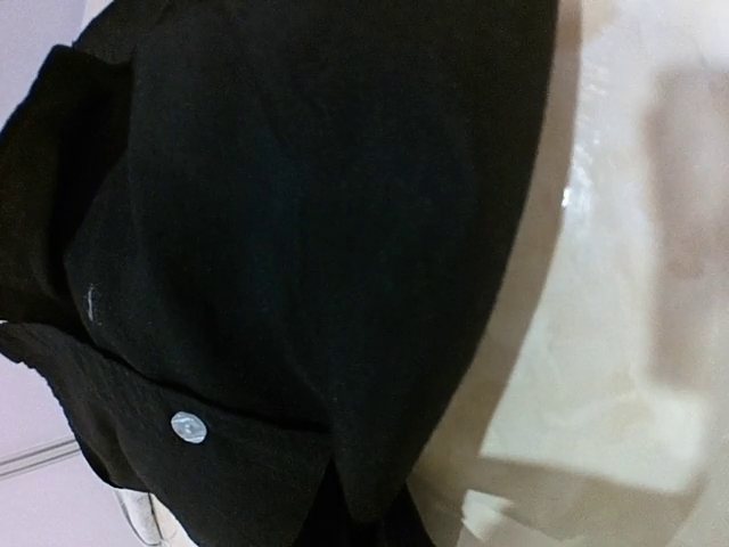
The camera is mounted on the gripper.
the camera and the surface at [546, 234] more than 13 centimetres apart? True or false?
False.

